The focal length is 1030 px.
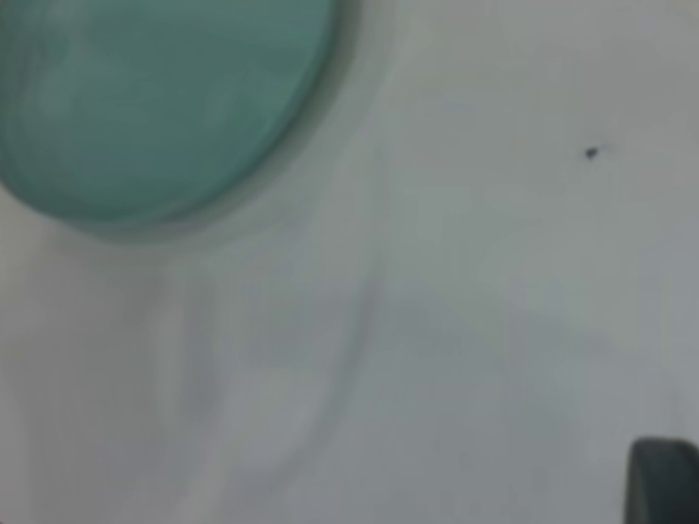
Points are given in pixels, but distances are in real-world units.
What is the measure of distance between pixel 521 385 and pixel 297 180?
143 mm

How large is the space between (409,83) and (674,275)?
0.147m

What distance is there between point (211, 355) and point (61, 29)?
20.8 cm

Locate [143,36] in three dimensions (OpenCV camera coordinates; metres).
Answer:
(-0.102, -0.112, 0.521)

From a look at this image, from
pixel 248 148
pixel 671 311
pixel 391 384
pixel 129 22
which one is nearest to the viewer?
pixel 671 311

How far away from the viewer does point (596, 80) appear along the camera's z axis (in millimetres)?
406

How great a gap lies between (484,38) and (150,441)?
22.4 cm

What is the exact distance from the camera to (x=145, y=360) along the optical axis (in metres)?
0.465

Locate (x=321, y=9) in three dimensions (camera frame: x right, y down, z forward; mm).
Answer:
(-13, -115, 469)

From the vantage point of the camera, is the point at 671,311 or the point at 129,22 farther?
the point at 129,22

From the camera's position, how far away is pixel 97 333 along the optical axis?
482 mm

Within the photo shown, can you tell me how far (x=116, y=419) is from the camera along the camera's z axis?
18.18 inches

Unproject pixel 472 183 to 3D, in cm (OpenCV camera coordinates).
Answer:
(5.0, -3.2, 41.7)

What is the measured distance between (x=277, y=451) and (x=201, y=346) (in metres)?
0.063

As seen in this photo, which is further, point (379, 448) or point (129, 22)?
point (129, 22)

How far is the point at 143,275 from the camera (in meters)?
0.481

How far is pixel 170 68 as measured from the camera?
50.6 centimetres

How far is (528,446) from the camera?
0.372m

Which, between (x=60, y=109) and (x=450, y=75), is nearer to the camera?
(x=450, y=75)

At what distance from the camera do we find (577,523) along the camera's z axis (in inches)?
13.99

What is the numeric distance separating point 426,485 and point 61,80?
29.0 cm

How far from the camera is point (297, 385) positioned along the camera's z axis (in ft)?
1.394

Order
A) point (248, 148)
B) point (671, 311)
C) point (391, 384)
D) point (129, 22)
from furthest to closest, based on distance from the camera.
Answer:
point (129, 22)
point (248, 148)
point (391, 384)
point (671, 311)
